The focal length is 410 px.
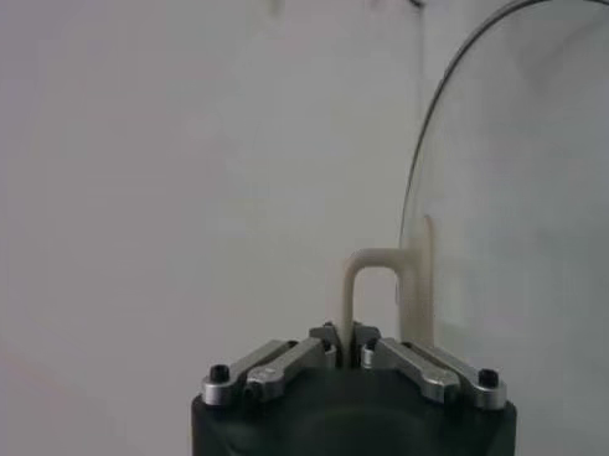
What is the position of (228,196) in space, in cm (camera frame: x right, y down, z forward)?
(-10.3, -4.3, 56.8)

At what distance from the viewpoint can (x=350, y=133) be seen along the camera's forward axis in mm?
564

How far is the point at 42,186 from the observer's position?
578 mm

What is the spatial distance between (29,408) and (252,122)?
19.51 inches

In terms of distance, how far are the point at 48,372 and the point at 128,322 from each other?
0.420 feet

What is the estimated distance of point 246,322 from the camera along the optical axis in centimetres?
56.0

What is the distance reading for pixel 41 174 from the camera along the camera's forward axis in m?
0.579

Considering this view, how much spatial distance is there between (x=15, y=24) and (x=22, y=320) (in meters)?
0.405

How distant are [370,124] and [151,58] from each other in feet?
1.039

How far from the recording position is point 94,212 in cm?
57.5

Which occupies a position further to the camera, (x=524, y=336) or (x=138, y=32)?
(x=138, y=32)

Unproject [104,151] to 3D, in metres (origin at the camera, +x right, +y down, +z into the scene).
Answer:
(-0.274, -0.105, 0.578)

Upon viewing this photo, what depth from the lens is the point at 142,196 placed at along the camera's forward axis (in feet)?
1.882

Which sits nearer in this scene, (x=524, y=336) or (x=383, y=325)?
(x=524, y=336)

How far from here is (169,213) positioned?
571 mm

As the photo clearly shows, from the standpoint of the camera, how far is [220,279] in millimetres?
564

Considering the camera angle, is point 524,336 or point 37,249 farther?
point 37,249

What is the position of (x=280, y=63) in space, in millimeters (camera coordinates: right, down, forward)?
(-32, -228, 573)

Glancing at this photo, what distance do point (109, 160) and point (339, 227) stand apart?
32.9cm

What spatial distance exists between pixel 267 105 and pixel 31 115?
325mm

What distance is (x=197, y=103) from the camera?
576mm
